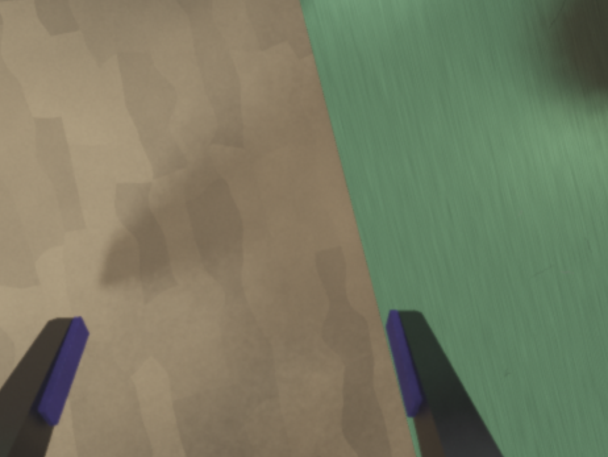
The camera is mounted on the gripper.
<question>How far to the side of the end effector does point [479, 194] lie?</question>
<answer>My estimate is 7 cm to the right.</answer>
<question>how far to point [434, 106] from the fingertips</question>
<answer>Point [434, 106] is 9 cm away.</answer>
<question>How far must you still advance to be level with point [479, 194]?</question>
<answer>Approximately 4 cm.</answer>
